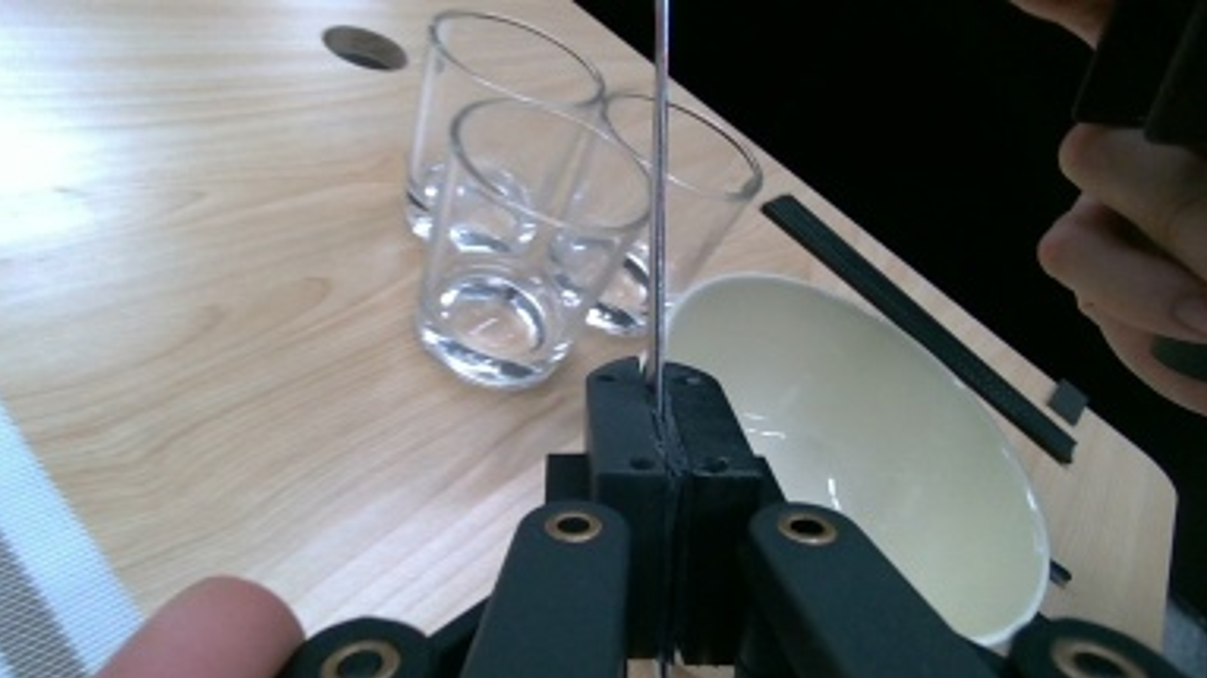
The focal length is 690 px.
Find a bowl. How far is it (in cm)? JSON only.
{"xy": [880, 439], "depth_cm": 23.3}
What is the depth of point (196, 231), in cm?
26.3
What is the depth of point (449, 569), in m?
0.212
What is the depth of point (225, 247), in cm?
26.3
